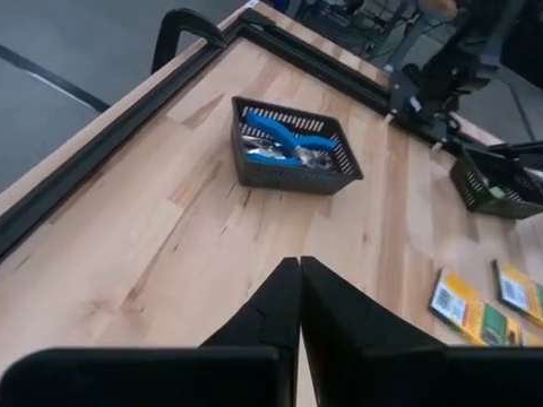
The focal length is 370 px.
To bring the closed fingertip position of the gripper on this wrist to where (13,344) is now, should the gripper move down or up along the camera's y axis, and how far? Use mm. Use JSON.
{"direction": "down", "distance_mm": 78}

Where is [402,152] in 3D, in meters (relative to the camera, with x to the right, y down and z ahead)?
(0.225, -0.088, 0.633)

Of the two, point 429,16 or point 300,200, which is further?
point 429,16

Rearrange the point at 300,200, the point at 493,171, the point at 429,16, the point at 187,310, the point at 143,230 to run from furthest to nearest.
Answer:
the point at 429,16
the point at 493,171
the point at 300,200
the point at 143,230
the point at 187,310

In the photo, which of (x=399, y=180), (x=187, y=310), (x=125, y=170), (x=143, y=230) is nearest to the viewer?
(x=187, y=310)

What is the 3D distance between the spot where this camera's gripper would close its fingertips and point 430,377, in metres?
0.072

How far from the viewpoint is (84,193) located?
0.345 meters

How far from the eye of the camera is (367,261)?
0.436 metres

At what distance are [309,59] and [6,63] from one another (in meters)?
1.524

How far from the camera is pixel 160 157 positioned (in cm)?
41.0

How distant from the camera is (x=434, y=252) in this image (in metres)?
0.497

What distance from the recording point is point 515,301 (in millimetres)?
481

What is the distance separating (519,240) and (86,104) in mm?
1639

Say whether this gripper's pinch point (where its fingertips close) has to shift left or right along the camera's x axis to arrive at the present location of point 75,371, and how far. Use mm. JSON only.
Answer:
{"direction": "left", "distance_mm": 28}

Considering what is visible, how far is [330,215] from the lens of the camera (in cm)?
46.1

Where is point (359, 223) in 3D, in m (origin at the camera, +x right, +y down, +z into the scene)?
(0.113, 0.026, 0.474)

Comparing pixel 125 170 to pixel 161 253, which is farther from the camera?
pixel 125 170

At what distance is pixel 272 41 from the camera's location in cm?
67.0

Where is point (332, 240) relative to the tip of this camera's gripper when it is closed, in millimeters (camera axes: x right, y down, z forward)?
(63, 24, 327)

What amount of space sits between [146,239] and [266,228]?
0.129m

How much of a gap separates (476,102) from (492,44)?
10.503ft

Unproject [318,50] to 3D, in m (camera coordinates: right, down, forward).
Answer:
(0.090, -0.297, 0.712)

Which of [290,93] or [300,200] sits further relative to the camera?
[290,93]

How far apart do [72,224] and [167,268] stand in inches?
3.63

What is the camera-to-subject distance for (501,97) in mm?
3707

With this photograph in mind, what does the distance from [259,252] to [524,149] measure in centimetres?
56.4

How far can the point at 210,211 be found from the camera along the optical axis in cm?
39.1
